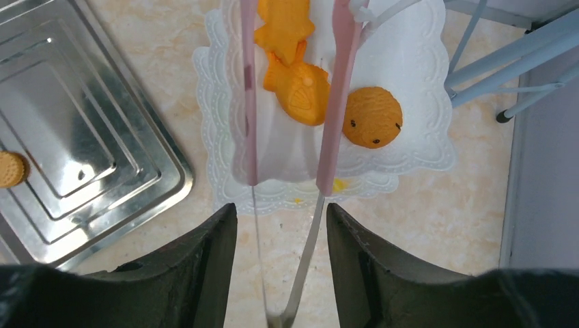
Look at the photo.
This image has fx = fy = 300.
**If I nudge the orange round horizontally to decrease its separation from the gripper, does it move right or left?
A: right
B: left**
B

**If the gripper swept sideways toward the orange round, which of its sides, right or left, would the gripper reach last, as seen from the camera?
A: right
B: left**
A

